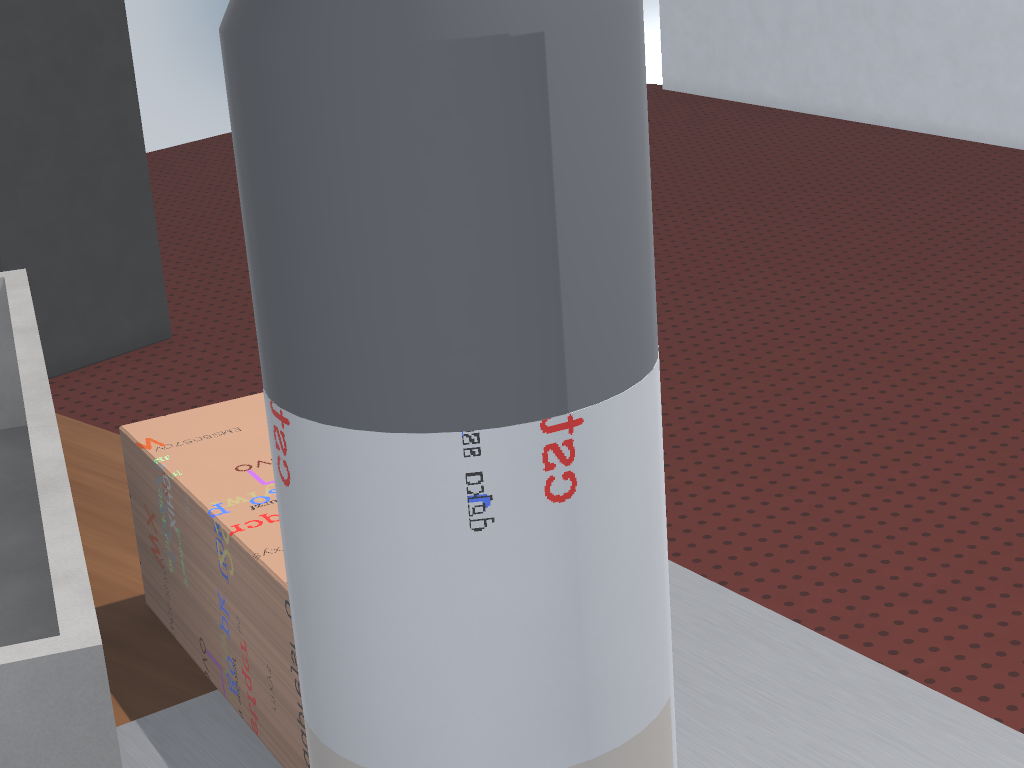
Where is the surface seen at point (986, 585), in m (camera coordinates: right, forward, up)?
(0.630, 2.339, -0.268)

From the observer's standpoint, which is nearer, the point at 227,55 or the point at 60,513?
the point at 227,55

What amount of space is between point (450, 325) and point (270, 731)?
0.229 m

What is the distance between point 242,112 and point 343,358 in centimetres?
5.3

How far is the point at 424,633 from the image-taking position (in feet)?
1.204

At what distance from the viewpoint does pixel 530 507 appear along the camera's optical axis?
359 millimetres

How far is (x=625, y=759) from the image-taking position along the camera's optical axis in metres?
0.390

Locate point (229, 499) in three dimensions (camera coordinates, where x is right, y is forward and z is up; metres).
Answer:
(-0.088, 0.547, -0.036)

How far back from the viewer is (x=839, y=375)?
314.5 centimetres

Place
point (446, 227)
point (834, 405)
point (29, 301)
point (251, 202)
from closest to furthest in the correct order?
point (446, 227), point (251, 202), point (29, 301), point (834, 405)

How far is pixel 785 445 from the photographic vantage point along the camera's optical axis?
2.851 meters

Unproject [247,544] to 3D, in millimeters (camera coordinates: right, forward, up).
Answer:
(-77, 514, -47)

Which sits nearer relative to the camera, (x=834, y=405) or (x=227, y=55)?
(x=227, y=55)

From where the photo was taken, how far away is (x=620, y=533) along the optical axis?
0.374m

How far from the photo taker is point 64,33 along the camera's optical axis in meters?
3.321

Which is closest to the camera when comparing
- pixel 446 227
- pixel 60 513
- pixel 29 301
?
pixel 446 227

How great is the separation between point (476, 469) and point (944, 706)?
0.797 feet

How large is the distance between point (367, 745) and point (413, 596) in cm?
4.1

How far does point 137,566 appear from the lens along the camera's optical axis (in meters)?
0.677

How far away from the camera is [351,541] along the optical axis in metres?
0.367

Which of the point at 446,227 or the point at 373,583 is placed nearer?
the point at 446,227

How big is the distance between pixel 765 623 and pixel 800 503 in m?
2.068

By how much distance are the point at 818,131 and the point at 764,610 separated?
4636 millimetres
